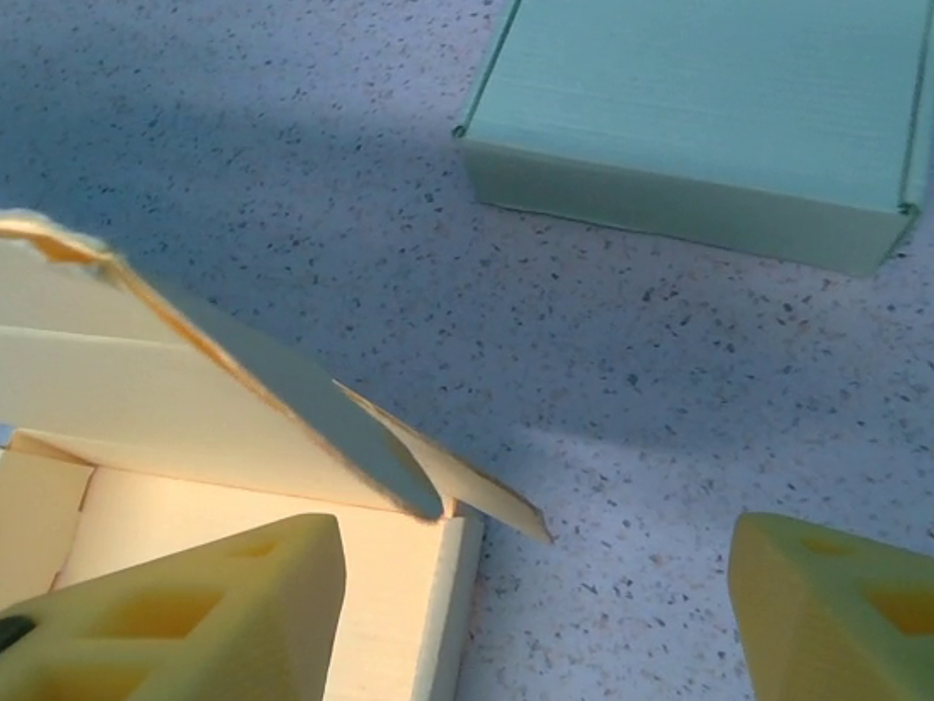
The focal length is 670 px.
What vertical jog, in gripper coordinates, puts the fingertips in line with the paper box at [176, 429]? Down 2.4 centimetres.
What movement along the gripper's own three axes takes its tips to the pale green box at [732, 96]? Right 6.6 centimetres, up 3.6 centimetres, forward 15.6 centimetres.
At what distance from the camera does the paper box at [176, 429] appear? 15.6 centimetres.
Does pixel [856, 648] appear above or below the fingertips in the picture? Below.
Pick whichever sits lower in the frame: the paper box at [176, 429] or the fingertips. The fingertips.
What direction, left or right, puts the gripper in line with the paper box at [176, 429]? Left.
